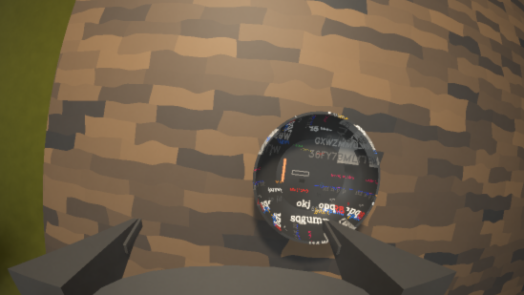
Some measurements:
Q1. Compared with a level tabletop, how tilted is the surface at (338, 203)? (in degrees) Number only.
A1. 37

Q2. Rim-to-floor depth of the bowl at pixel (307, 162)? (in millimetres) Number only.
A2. 25

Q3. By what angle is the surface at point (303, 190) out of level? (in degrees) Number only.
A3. 0

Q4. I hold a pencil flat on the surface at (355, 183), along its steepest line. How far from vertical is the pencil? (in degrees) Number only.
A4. 46

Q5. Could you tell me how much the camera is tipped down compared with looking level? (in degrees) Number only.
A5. 87

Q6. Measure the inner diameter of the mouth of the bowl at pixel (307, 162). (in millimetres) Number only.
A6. 81

